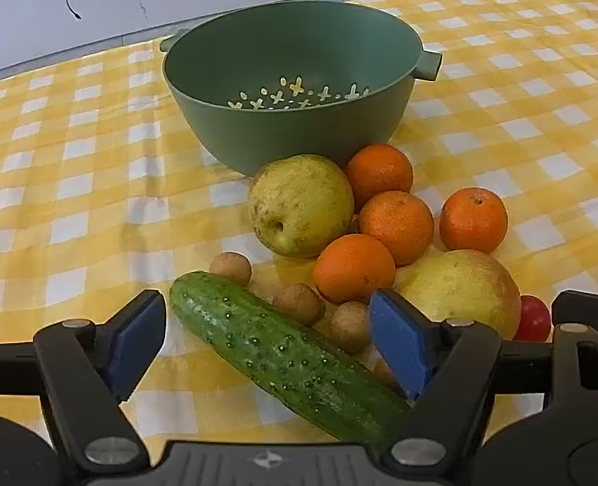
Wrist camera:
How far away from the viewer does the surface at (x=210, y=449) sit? 6.4 centimetres
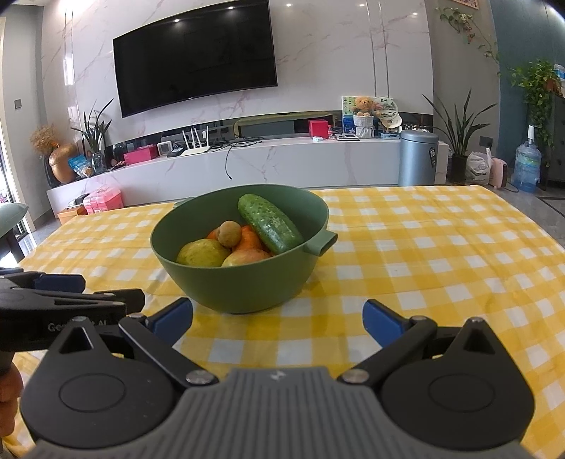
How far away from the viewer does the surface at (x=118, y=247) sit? 42.2 centimetres
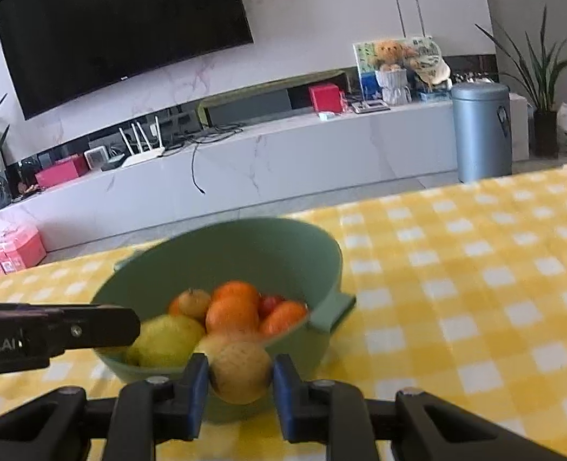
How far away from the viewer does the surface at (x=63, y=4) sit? 149.7 centimetres
